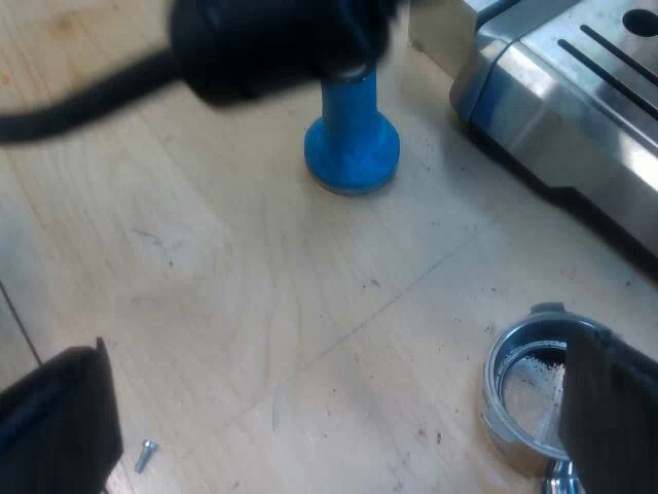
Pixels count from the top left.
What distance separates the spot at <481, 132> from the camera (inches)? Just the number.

13.5

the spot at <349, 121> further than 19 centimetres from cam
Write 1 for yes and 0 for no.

1

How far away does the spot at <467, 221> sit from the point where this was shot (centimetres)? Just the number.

31.6

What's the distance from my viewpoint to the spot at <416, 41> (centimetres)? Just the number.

37.2

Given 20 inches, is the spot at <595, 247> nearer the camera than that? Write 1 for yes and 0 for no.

1

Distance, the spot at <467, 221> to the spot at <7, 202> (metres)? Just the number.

0.239

